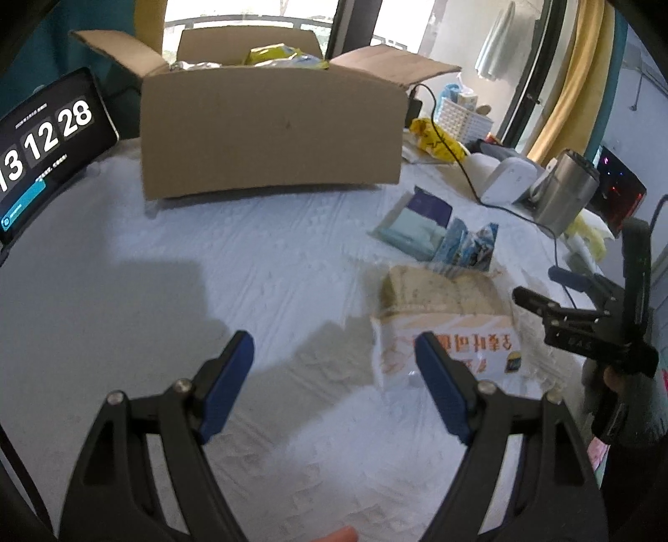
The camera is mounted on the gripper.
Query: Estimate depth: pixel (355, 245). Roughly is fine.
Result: Around 9 inches.
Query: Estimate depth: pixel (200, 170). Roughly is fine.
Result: Around 7 inches.
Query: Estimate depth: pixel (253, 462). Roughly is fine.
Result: Around 4 inches.
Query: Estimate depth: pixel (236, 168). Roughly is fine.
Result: Around 8 inches.
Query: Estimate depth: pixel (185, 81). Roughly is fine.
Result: Around 5 inches.
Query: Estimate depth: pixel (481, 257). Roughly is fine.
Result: Around 8 inches.
